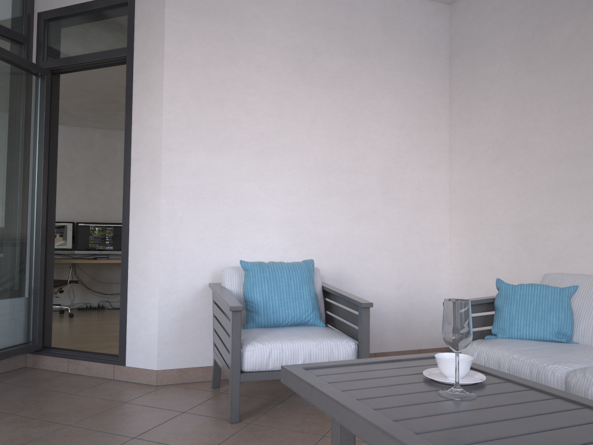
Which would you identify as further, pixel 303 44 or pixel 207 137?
pixel 303 44

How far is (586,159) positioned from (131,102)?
2.88 metres

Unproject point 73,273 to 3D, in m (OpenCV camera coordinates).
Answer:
(-3.27, 0.75, 7.53)

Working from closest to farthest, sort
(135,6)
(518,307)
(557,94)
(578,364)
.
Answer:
(578,364) < (518,307) < (557,94) < (135,6)

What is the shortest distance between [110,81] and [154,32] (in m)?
2.30

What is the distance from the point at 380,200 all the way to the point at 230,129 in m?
1.26

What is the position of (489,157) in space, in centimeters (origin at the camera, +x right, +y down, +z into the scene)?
(142, -48, 378)

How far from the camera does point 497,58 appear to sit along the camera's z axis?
374 cm

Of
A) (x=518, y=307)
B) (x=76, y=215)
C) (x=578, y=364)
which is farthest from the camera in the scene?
(x=76, y=215)

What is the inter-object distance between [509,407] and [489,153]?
8.83 feet

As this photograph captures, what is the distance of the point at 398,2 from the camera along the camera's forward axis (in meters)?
4.05

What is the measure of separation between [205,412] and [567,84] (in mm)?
2894

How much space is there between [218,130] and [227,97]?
0.24 metres

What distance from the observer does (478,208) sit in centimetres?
387

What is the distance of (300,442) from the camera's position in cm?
237

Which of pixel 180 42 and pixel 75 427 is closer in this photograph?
pixel 75 427

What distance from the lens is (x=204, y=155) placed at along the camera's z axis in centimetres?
343

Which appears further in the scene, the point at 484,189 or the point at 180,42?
the point at 484,189

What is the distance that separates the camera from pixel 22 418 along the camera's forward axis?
265cm

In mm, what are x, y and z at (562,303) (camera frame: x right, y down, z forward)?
(1436, 439, 2771)

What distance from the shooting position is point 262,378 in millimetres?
2662

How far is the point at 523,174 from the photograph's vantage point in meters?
3.48

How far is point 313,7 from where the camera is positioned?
148 inches
